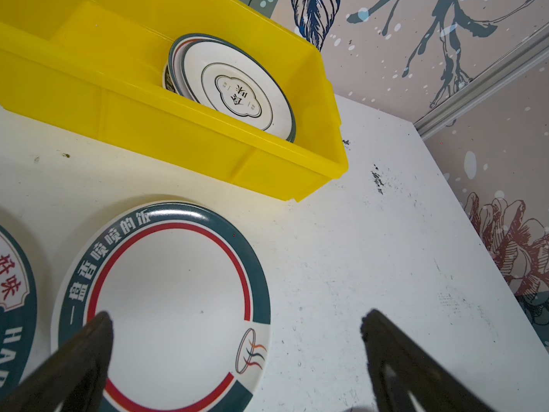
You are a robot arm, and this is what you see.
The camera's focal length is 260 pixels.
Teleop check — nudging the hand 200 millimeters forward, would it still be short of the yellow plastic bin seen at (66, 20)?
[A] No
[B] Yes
B
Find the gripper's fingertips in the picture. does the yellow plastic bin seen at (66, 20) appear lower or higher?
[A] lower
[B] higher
B
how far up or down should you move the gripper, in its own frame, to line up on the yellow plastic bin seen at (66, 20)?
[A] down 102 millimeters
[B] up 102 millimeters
B
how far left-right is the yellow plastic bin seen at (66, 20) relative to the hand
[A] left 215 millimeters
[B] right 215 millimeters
A
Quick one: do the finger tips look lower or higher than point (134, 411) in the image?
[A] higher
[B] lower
A
